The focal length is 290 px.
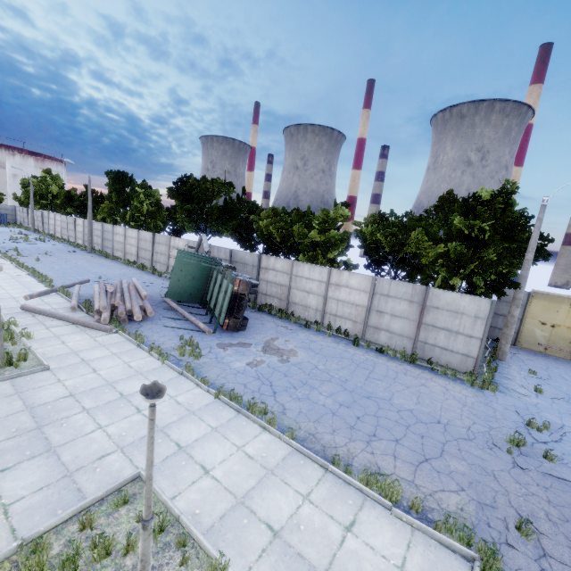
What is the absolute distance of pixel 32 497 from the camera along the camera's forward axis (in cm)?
543

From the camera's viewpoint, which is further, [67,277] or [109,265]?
[109,265]

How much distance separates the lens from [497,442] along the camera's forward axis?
28.7 feet

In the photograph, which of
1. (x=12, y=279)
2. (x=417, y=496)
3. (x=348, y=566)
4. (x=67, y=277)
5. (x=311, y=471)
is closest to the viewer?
(x=348, y=566)

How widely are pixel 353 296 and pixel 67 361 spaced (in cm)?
1361

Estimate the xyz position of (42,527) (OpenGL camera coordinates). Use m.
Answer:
(-4.10, -4.09, -4.82)

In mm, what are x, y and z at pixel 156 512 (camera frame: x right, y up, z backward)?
(-2226, -3921, -4930)

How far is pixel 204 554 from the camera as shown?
16.0 feet

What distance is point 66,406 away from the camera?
798cm

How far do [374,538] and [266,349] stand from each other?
8.65 m

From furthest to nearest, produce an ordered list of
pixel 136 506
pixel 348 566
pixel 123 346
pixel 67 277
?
1. pixel 67 277
2. pixel 123 346
3. pixel 136 506
4. pixel 348 566

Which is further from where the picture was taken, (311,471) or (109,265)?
(109,265)

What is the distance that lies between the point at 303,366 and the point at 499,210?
49.0 ft

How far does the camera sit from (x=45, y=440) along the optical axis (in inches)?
266

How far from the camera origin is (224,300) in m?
14.4

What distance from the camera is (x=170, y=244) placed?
27.3 meters

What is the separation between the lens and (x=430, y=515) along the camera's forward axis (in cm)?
613

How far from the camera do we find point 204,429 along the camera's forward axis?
307 inches

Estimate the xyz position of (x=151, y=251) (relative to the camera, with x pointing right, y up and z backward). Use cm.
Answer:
(-1376, 352, -2927)

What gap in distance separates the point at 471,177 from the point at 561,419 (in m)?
81.7

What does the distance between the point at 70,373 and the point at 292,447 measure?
776cm

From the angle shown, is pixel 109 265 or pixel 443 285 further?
pixel 109 265

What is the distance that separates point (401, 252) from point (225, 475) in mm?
16736
